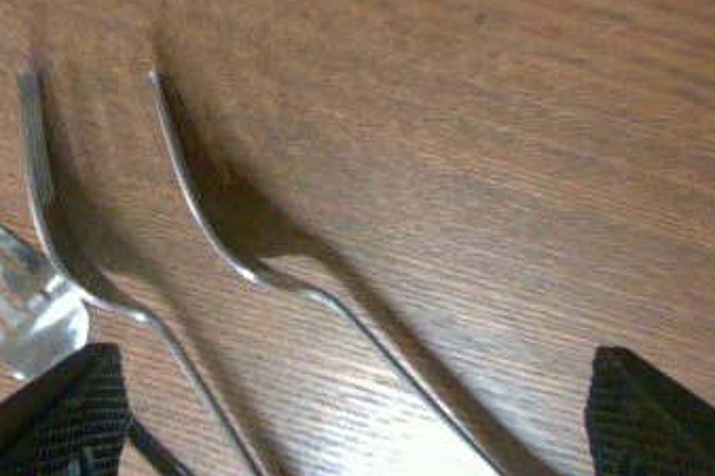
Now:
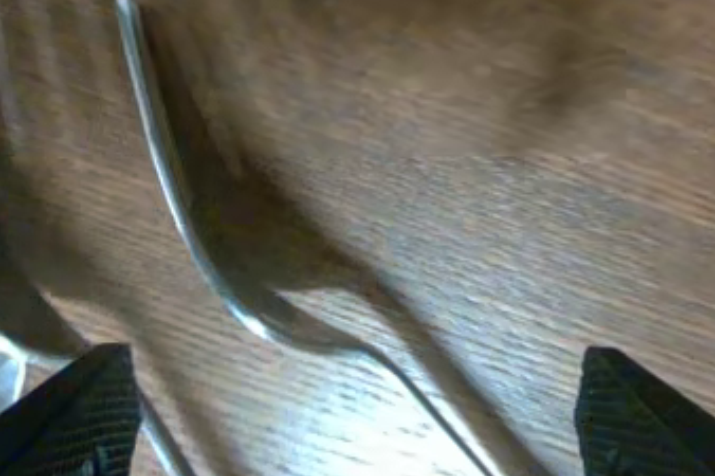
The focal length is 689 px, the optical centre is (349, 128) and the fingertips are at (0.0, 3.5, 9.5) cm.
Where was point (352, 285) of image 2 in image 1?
[309, 251]
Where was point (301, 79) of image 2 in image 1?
[266, 115]
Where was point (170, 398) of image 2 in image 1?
[189, 339]
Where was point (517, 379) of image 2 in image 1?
[426, 311]
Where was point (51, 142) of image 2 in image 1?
[103, 166]
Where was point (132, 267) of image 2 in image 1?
[159, 248]
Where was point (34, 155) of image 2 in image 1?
[92, 175]
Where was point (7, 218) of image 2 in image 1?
[74, 220]
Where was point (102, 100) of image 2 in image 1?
[137, 136]
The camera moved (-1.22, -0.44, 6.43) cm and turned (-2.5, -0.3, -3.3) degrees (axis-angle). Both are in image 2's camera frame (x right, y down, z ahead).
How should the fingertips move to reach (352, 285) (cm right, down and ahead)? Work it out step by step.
Match in image 1: (309, 251)
Lens distortion: small
Corrected for the turn = (309, 251) rotated by (2.5, 0.3, 3.3) degrees = (307, 218)
Parallax in y = 218 - 285 = -67 px
Pixels from centre = 218 - 128 = 90 px
Depth = (focal length * move down - pixels from centre * move ahead) / parallax = (689 * (-0.44) - 90 * 6.43) / (-67) = (-303.16 - 578.7) / (-67) = -881.86 / (-67) = 13.2 cm
Right of the camera = (x - centre x) * depth / focal length = (352 - 349) * 13.2 / 689 = 0.1 cm
Down from the camera = (y - centre y) * depth / focal length = (285 - 128) * 13.2 / 689 = 3.0 cm
Offset = (right, down, depth) - fingertips = (0.1, 3.0, 13.2) - (0.0, 3.5, 9.5) = (0.1, -0.5, 3.7) cm
Between the fingers? no
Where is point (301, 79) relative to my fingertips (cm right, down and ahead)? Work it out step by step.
Match in image 1: (266, 115)
Lens distortion: small
Corrected for the turn = (266, 115) rotated by (2.5, 0.3, 3.3) degrees = (271, 80)
Parallax in x = 271 - 301 = -30 px
Pixels from centre = 271 - 349 = -78 px
Depth = (focal length * move right - pixels from centre * move ahead) / parallax = (689 * (-1.22) - (-78) * 6.43) / (-30) = (-840.58 - (-501.54)) / (-30) = -339.04 / (-30) = 11.3 cm
Right of the camera = (x - centre x) * depth / focal length = (301 - 349) * 11.3 / 689 = -0.8 cm
Down from the camera = (y - centre y) * depth / focal length = (79 - 128) * 11.3 / 689 = -0.8 cm
Offset = (right, down, depth) - fingertips = (-0.8, -0.8, 11.3) - (0.0, 3.5, 9.5) = (-0.8, -4.3, 1.8) cm
Between the fingers? no
